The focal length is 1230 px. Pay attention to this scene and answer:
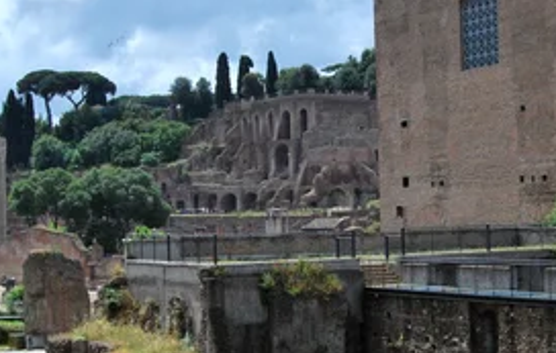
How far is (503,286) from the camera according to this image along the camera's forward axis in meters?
19.7

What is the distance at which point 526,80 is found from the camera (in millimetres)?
38144

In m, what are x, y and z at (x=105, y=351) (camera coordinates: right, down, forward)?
(-3.24, 3.30, 23.19)

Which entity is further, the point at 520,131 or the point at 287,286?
the point at 520,131

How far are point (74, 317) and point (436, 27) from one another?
16.3m

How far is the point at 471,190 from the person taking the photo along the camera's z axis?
40.6 metres

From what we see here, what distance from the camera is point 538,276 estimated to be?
1963 cm

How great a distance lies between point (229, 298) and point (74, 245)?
31.4 meters

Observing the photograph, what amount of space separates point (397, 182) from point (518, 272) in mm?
24841

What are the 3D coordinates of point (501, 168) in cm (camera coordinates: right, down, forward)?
(721, -26, 3936)

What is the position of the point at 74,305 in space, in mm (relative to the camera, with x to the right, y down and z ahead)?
(-5699, 3616, 34740)

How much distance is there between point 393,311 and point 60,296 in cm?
1482

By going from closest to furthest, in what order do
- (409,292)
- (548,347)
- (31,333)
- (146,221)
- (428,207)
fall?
(548,347) < (409,292) < (31,333) < (428,207) < (146,221)

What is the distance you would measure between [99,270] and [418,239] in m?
27.7

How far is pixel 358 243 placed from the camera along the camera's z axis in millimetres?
26076

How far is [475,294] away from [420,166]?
924 inches

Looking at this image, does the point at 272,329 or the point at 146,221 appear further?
the point at 146,221

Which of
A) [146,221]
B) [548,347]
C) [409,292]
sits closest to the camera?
[548,347]

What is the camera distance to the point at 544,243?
1089 inches

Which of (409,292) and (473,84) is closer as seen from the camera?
(409,292)

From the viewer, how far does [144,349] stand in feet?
75.0

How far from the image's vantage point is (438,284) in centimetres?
2166

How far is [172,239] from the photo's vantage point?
25024 mm
